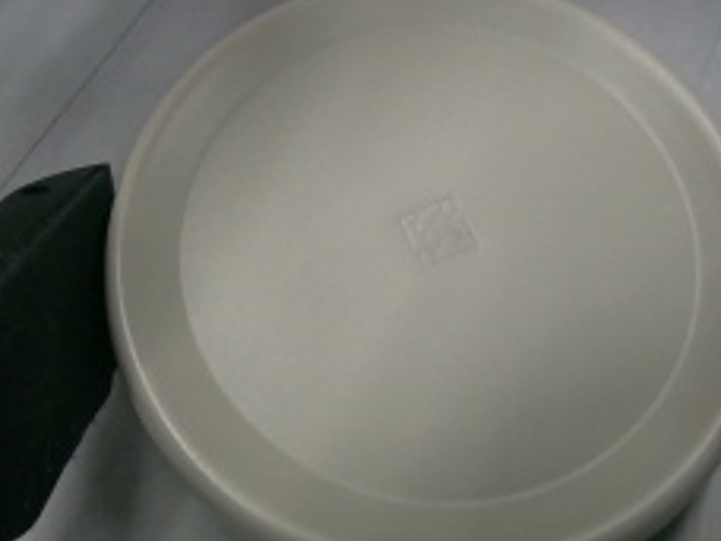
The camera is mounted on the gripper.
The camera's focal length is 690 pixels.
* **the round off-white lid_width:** 0.076 meters
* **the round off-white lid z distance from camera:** 0.080 meters
